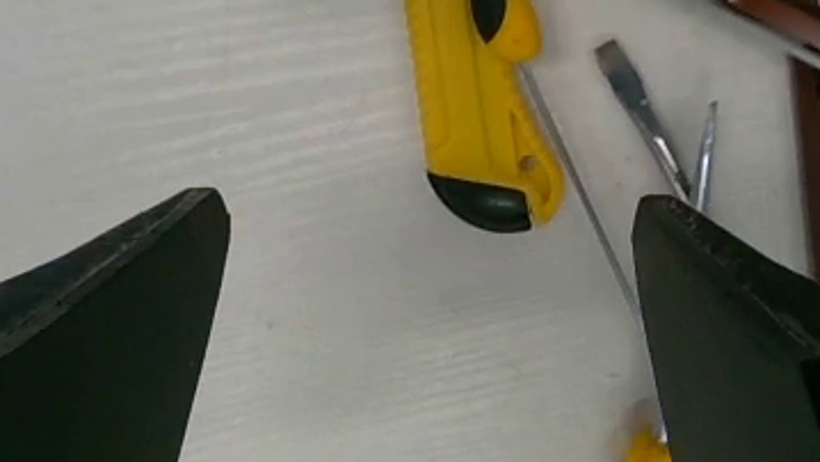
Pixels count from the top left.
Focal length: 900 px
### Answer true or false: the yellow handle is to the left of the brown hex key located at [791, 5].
true

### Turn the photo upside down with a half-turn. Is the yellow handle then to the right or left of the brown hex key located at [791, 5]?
right

